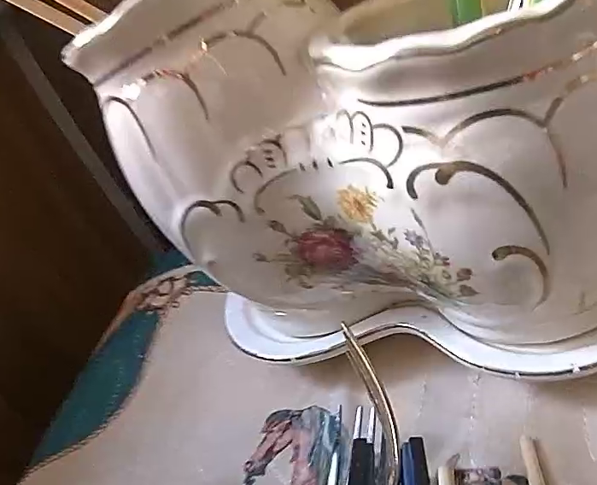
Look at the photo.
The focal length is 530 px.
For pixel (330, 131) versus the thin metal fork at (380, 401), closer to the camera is pixel (330, 131).
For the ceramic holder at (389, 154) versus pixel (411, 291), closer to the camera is the ceramic holder at (389, 154).
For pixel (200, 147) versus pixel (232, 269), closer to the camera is pixel (200, 147).
